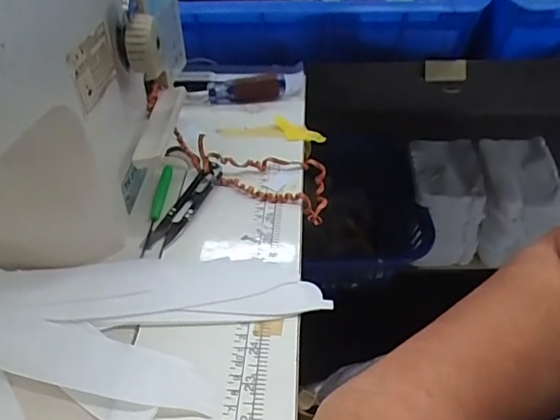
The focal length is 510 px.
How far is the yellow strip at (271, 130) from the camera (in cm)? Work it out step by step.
Opposite edges: (217, 130), (325, 138)
Actual size ≈ 11.4 cm
Size in the image = sqrt((325 - 217)^2 + (138 - 130)^2) = 108 px
Distance from the camera = focal length * actual size / size in the image = 510 * 11.4 / 108 = 53.8 cm
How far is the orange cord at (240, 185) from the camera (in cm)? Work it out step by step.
Opposite edges: (173, 133), (326, 197)
Actual size ≈ 15.2 cm
Size in the image = sqrt((326 - 173)^2 + (197 - 133)^2) = 166 px
Distance from the camera = focal length * actual size / size in the image = 510 * 15.2 / 166 = 46.7 cm
